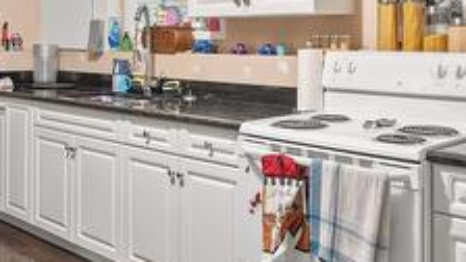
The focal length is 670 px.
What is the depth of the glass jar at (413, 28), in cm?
281.1
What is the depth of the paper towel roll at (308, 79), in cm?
310.9
